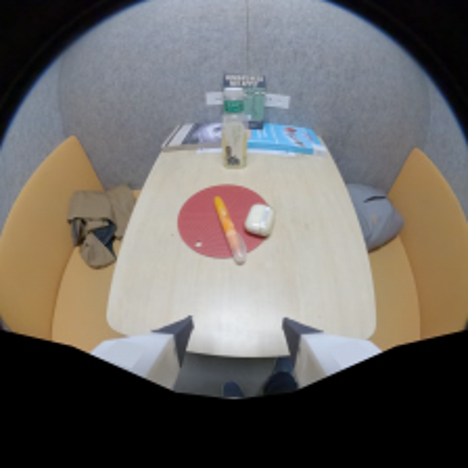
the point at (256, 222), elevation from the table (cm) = 2.6
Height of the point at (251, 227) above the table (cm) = 2.1
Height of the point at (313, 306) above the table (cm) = 0.0
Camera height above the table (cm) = 25.0
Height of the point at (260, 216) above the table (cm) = 2.7
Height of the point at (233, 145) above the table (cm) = 6.7
